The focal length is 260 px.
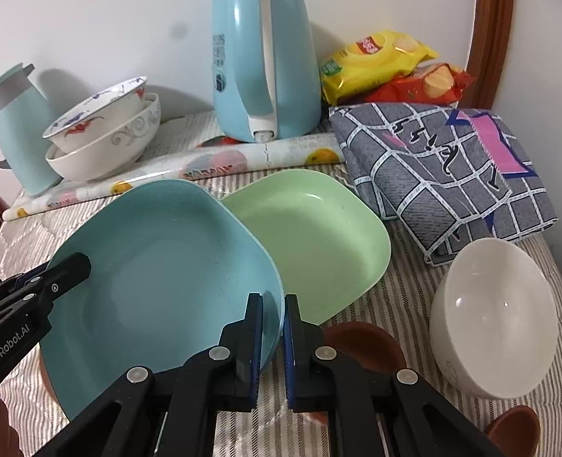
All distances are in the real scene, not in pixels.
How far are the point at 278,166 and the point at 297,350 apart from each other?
0.772ft

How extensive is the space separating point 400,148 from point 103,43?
1.533 ft

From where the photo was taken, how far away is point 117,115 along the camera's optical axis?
259 mm

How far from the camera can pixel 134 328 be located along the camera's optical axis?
0.13m

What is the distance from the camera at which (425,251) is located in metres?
0.18

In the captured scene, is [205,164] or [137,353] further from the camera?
[205,164]

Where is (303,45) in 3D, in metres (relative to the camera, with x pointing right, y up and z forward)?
(0.028, 0.209, 0.249)

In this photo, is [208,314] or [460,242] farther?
[460,242]

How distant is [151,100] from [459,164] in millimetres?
414

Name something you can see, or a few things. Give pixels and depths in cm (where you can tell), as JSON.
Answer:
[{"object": "folded checked cloth", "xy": [438, 173], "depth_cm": 22.3}, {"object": "green plate", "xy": [318, 238], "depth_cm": 23.7}, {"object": "white bowl", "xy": [494, 320]}]

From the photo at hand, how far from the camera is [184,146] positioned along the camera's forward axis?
0.35 meters

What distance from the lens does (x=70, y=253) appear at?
136mm

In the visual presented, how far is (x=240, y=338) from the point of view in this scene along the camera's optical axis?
0.271 ft

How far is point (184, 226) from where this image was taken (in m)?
0.16

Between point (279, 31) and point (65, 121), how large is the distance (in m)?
0.35

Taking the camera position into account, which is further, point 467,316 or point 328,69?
point 328,69

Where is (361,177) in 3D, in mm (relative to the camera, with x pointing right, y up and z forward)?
(76, 49, 240)

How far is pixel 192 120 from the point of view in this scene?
39.7 cm
